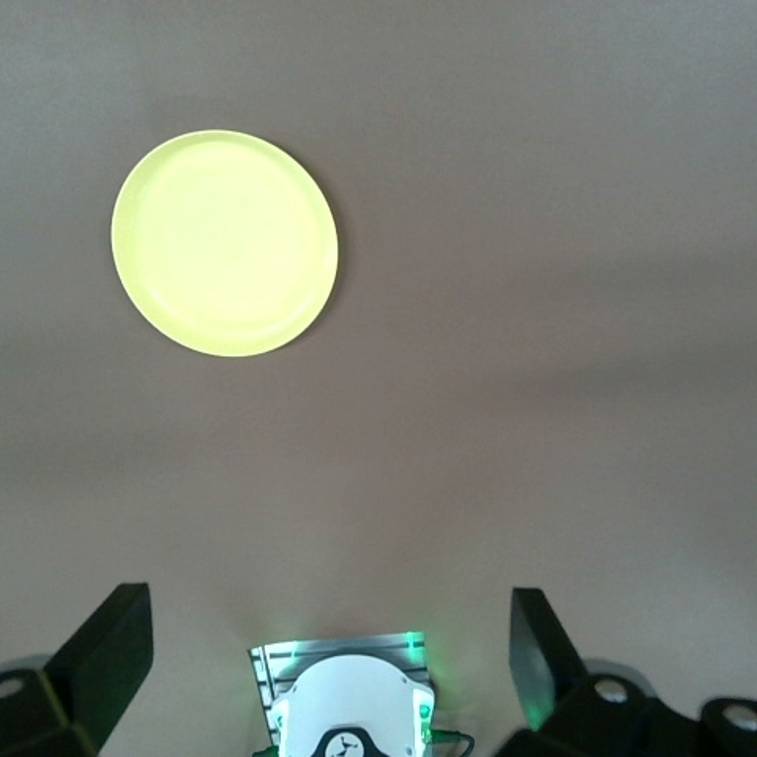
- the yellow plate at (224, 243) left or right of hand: left
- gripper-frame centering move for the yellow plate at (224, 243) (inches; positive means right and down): -4, -5
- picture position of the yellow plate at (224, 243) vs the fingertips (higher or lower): higher
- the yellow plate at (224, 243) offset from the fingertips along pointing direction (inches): 14
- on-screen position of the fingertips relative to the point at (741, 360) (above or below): below
